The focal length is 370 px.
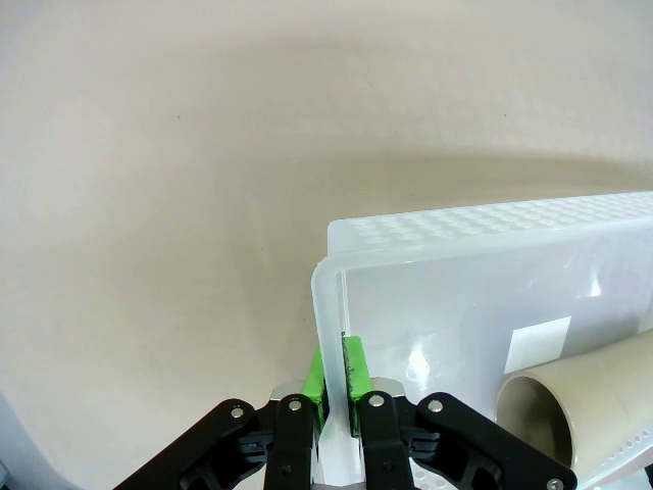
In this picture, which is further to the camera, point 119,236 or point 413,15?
point 119,236

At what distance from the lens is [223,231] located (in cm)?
21.3

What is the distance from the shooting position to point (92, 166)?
202 millimetres

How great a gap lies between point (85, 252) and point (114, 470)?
0.925 ft

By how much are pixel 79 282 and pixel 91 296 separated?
15 millimetres

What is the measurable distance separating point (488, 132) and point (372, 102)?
0.066 metres

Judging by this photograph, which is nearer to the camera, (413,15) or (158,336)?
(413,15)

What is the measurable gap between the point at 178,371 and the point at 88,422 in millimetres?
160

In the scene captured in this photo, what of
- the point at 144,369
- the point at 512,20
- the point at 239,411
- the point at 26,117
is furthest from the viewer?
the point at 144,369

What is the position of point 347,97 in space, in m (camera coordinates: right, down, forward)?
(0.011, -0.080, 0.183)

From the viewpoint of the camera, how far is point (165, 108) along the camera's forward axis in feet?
0.616

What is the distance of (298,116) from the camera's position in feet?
0.616

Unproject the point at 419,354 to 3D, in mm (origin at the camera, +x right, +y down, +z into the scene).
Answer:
(57, 63, 212)

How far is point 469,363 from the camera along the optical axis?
217 millimetres

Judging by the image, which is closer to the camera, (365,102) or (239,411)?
(239,411)

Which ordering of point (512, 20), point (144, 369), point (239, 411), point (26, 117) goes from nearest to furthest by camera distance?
point (239, 411) < point (512, 20) < point (26, 117) < point (144, 369)

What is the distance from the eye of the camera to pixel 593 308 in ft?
0.688

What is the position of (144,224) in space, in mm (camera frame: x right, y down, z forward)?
(-115, -17, 215)

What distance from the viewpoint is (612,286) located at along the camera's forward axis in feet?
0.675

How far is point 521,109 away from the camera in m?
0.178

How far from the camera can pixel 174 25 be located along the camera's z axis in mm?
170

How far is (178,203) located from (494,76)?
0.645ft

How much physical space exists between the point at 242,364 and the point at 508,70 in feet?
0.832
